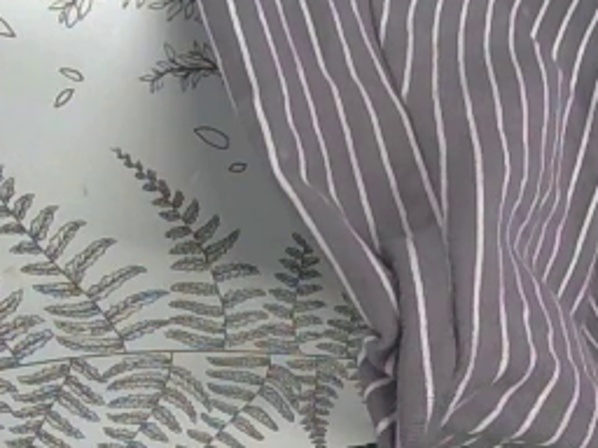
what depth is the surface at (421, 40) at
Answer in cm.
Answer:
22.7 centimetres.
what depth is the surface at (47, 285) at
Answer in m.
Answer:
0.224 metres.
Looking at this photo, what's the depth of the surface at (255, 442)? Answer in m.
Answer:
0.245 metres.
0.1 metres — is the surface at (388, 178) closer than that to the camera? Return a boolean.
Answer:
False
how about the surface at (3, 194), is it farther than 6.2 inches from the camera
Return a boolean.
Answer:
True
